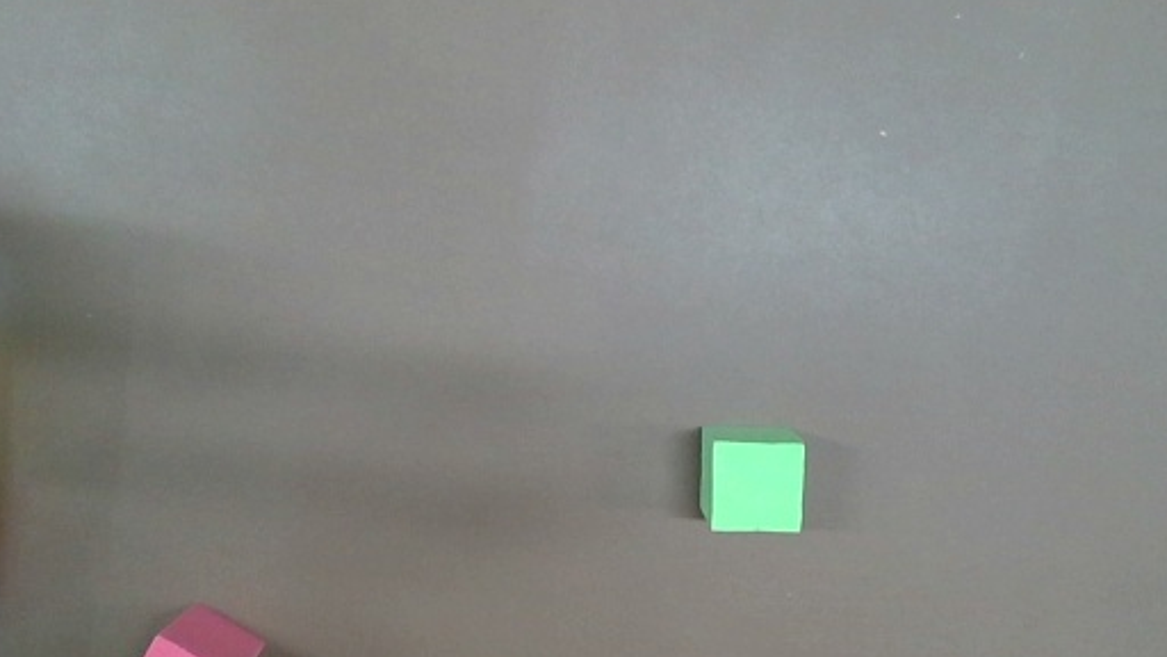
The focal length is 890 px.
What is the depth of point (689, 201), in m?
0.595
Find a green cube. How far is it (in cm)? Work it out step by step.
Location: (753, 466)
Edges: (703, 477), (803, 481)
Size in pixels = √((803 − 703)² + (481 − 477)²) = 100 px
Physical size ≈ 6.4 cm
Depth = focal length × physical size ÷ size in pixels = 890 × 6.4 ÷ 100 = 57.0 cm
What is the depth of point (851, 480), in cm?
62.7
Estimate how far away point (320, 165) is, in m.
0.593
